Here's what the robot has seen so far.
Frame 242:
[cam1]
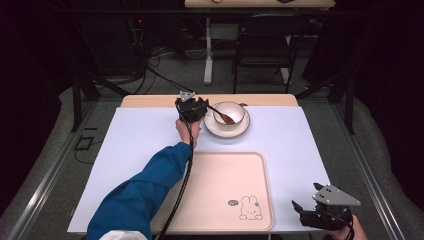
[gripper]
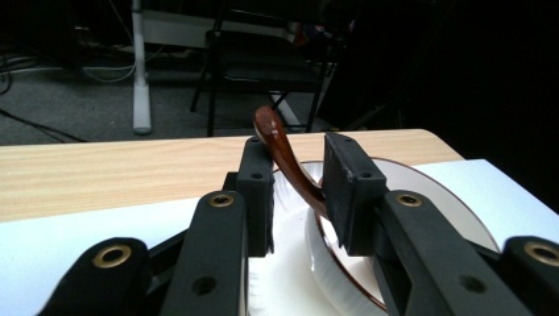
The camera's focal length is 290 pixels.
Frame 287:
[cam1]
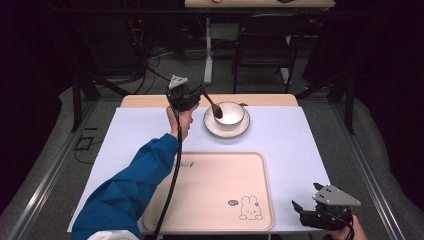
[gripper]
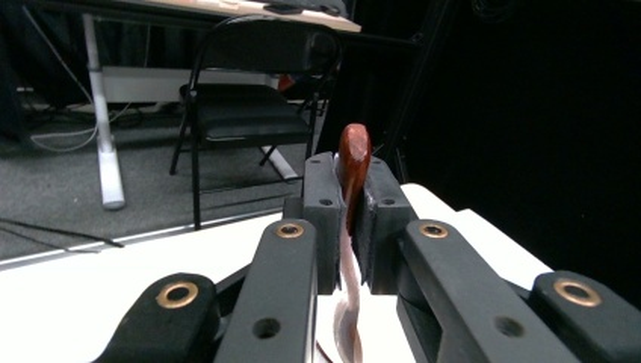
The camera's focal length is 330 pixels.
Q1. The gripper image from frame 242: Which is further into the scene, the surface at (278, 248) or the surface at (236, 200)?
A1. Of the surface at (278, 248) and the surface at (236, 200), the one farther from the camera is the surface at (278, 248).

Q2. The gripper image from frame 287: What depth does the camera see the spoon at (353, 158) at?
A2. The spoon at (353, 158) appears at a camera distance of 9.3 cm.

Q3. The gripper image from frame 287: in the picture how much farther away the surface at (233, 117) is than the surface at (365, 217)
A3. Seen from the camera, the surface at (233, 117) lies further off than the surface at (365, 217) by about 96.0 cm.

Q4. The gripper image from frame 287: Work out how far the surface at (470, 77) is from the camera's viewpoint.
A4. The depth of the surface at (470, 77) is 111.0 cm.

